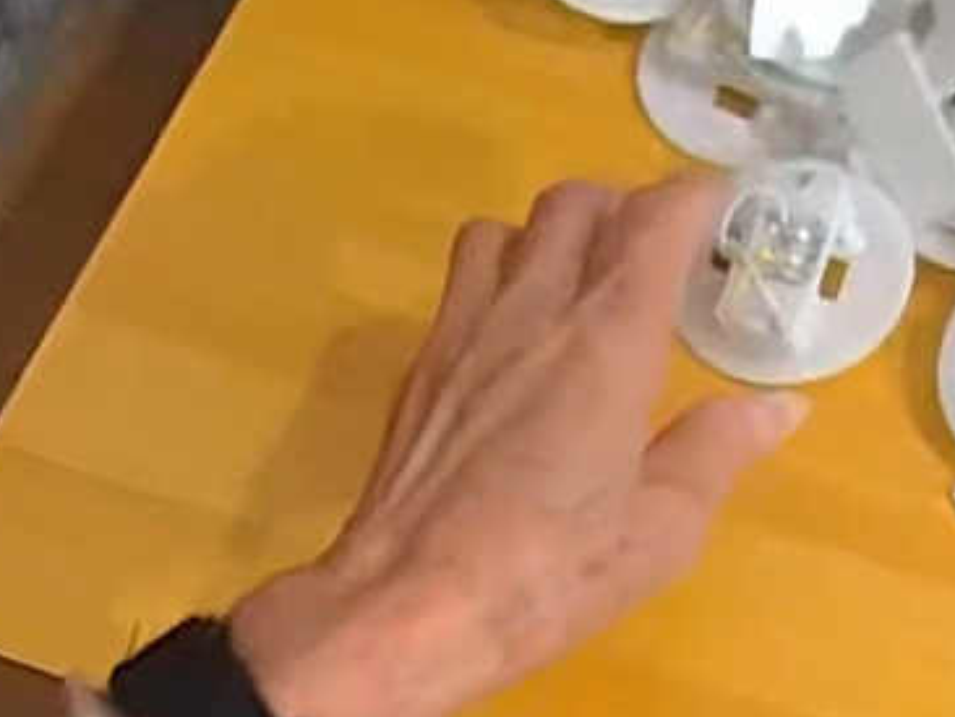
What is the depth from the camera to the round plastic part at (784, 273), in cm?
43.1
